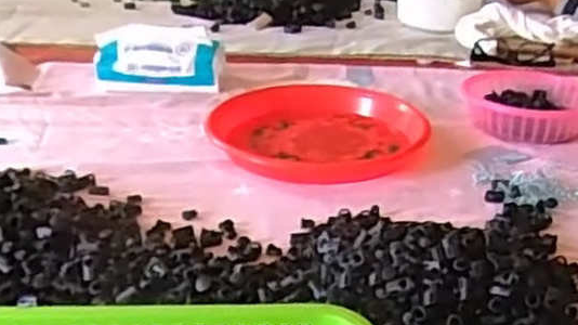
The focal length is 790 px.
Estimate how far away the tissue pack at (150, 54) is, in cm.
104.4
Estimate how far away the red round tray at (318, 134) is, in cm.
92.6
